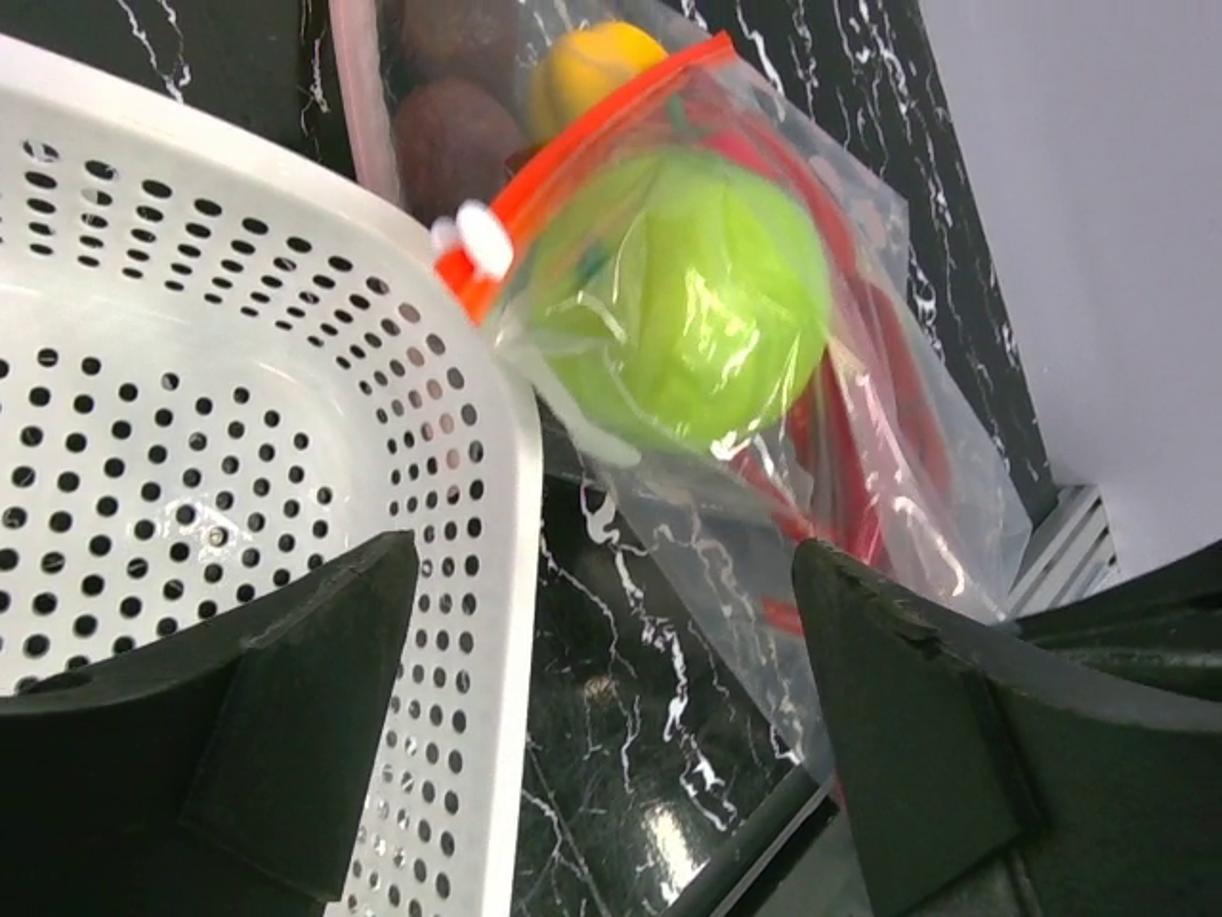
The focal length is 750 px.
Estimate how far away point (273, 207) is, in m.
0.19
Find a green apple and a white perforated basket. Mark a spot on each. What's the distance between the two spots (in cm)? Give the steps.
Green apple: at (676, 287), depth ≈ 16.7 cm
White perforated basket: at (249, 386), depth ≈ 25.1 cm
Difference across the image ≈ 13.8 cm
Depth difference = 25.1 - 16.7 = 8.4 cm
Total distance = √(difference across the image² + depth difference²) = √(13.8² + 8.4²) = 16.2 cm
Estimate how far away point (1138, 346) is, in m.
0.60
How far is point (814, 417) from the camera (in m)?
0.21
